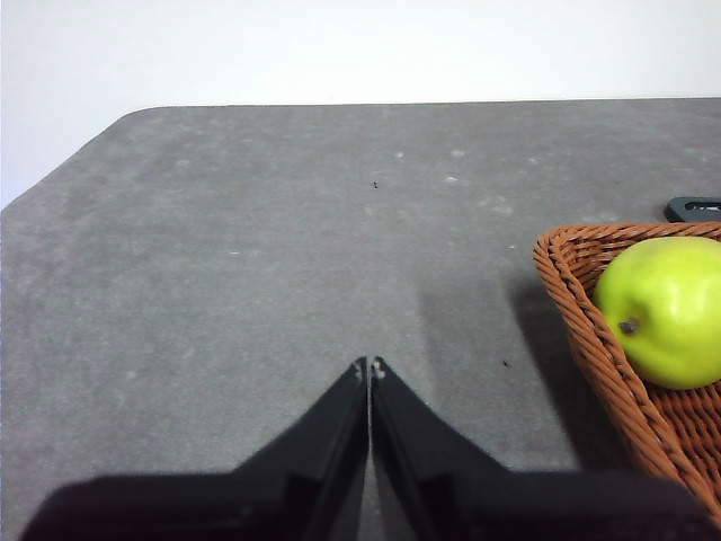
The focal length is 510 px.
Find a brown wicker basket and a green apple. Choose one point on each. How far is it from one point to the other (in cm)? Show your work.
Brown wicker basket: at (586, 327), depth ~ 22.6 cm
Green apple: at (665, 311), depth ~ 22.7 cm
Gap across the image ~ 3.6 cm
Depth gap = 22.7 - 22.6 = 0.1 cm
Distance = sqrt(gap across the image**2 + depth gap**2) = sqrt(3.6**2 + 0.1**2) = 3.6 cm
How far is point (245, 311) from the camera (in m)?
0.345
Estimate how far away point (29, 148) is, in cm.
76.0
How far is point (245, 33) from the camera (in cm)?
68.9
